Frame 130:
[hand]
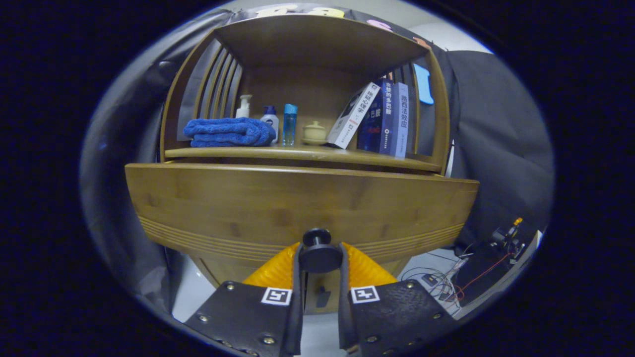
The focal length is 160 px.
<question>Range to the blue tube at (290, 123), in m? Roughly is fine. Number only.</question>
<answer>0.45</answer>
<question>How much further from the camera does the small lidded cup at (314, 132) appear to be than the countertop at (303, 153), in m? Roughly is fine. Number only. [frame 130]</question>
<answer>0.23</answer>
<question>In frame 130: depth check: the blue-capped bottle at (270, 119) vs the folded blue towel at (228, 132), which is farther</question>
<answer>blue-capped bottle</answer>
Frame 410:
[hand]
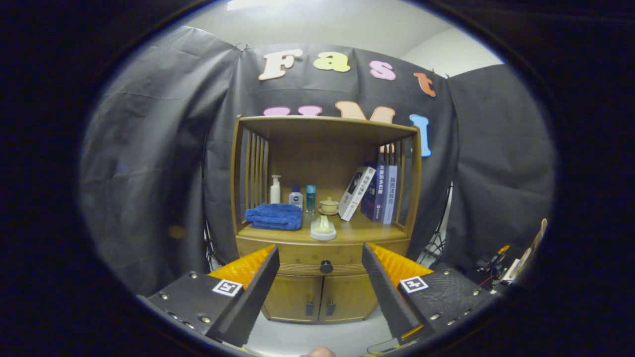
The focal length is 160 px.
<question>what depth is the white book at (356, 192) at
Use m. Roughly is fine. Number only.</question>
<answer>0.61</answer>
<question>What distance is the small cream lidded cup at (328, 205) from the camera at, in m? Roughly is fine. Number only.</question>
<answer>0.67</answer>
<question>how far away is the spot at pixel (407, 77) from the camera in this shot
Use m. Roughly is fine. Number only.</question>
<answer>0.82</answer>
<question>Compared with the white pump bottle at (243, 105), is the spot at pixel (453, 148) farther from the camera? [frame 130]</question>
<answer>Yes</answer>
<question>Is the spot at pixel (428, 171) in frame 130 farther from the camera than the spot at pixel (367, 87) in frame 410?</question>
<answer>No</answer>
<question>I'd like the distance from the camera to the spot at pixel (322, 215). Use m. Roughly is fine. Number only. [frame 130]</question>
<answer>0.16</answer>
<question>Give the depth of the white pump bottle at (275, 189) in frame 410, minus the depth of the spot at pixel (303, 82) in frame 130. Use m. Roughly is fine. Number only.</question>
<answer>0.20</answer>
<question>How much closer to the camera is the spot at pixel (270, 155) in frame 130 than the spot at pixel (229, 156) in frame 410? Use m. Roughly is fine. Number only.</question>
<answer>0.52</answer>
